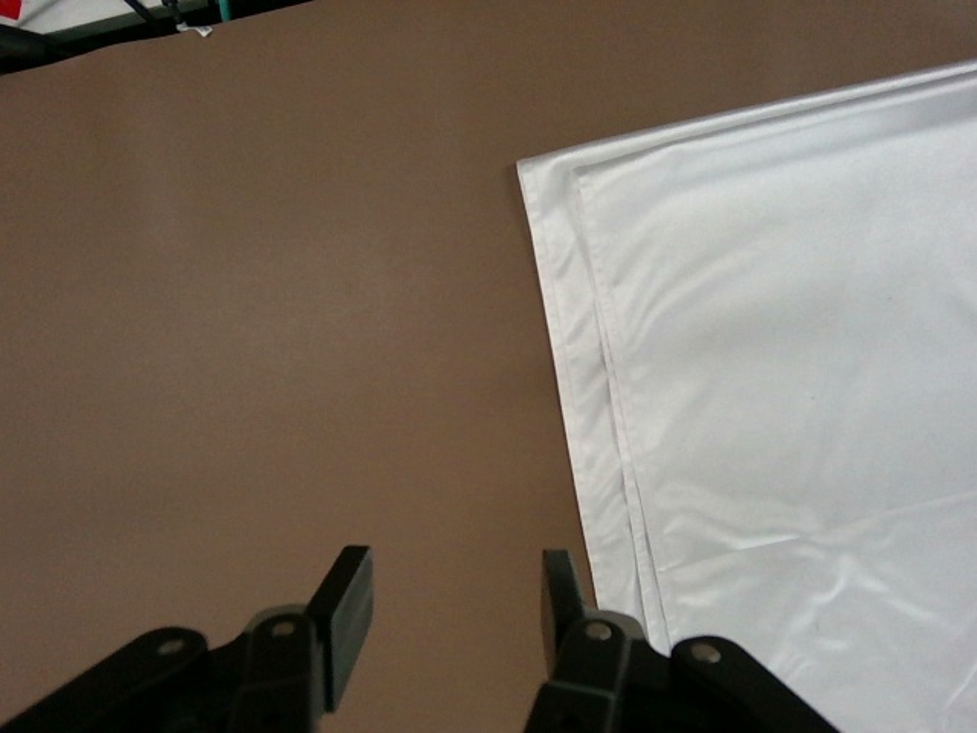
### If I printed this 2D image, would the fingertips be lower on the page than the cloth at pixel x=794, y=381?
Yes.

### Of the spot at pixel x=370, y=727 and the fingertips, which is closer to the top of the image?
The fingertips are closer to the top edge than the spot at pixel x=370, y=727.

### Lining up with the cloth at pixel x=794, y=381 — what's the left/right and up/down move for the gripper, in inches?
Translate 10.5 inches right and 1.0 inches up.

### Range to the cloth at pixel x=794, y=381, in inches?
19.7 inches.

